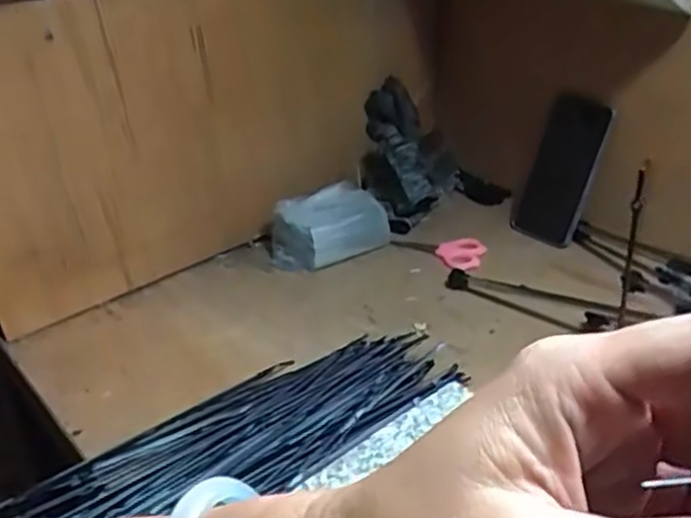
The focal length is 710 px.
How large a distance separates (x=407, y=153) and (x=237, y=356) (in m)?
0.336

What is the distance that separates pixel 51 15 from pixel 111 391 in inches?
12.74

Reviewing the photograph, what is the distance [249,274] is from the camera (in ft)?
2.673

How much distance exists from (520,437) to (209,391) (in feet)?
1.648

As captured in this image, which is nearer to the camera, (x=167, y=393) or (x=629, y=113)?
(x=167, y=393)

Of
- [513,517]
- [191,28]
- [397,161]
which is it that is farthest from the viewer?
[397,161]

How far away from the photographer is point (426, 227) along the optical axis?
0.860m

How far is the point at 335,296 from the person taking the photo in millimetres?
755

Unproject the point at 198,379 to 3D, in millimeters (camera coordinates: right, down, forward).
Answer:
(-131, 107, 635)

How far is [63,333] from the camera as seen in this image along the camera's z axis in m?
0.717

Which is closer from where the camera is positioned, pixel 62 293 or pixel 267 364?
pixel 267 364

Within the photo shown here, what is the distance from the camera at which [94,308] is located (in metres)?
0.750

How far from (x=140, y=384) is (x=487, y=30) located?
20.37 inches

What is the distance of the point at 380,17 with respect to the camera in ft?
2.824

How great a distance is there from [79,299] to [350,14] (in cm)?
42.1

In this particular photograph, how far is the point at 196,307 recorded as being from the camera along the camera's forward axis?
738 millimetres

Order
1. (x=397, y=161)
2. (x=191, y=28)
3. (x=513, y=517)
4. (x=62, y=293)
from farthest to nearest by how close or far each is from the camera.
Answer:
(x=397, y=161)
(x=62, y=293)
(x=191, y=28)
(x=513, y=517)

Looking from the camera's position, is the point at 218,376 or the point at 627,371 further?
the point at 218,376

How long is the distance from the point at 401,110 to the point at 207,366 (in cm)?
40.9

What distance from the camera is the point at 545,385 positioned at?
0.161 metres

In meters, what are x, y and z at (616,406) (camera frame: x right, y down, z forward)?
(0.060, 0.033, 0.159)

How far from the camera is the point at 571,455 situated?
15.8cm

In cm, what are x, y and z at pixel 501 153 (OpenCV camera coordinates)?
(21.3, -14.4, 97.2)
